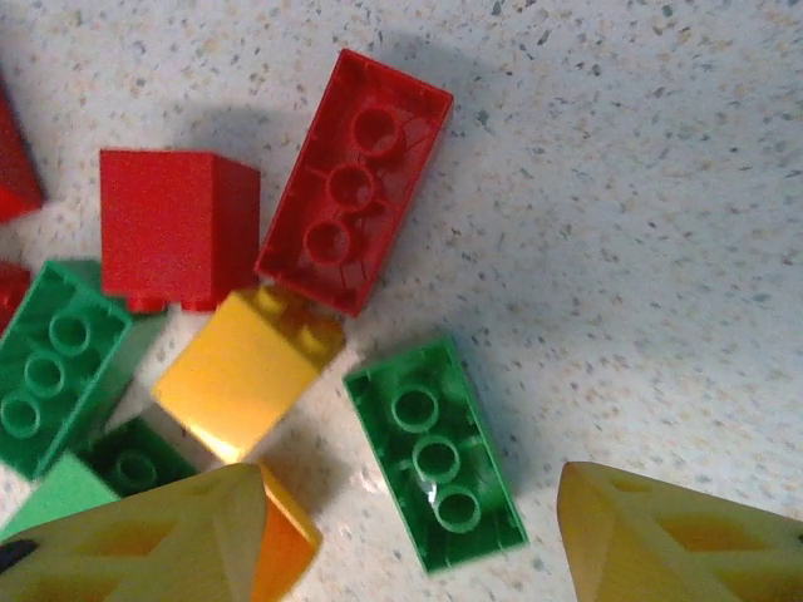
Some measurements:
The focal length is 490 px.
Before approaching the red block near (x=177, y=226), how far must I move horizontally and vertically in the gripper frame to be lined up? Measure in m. To line the gripper up with the red block near (x=177, y=226) in its own frame, it should move 0.060 m to the left and 0.035 m up.
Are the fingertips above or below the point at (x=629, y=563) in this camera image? In the camera image, the fingertips are above the point at (x=629, y=563).
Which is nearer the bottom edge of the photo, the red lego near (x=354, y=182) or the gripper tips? The gripper tips are closer to the bottom edge than the red lego near (x=354, y=182).
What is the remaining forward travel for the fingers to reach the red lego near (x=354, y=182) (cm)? Estimated 7.1 cm.
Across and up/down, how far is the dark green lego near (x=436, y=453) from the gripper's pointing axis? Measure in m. Move 0.008 m to the right and 0.030 m down.
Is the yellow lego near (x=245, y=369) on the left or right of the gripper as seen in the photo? I'm going with left.
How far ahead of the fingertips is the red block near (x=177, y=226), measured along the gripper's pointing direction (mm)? Approximately 55 mm.
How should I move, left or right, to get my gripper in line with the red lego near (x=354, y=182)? Looks like left.
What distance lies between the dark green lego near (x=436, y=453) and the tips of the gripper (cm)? I'd put it at 5.1 cm.
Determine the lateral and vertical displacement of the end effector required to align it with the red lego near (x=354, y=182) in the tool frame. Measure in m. The alignment correction needed for the red lego near (x=354, y=182) in the tool frame is 0.015 m to the left and 0.042 m up.
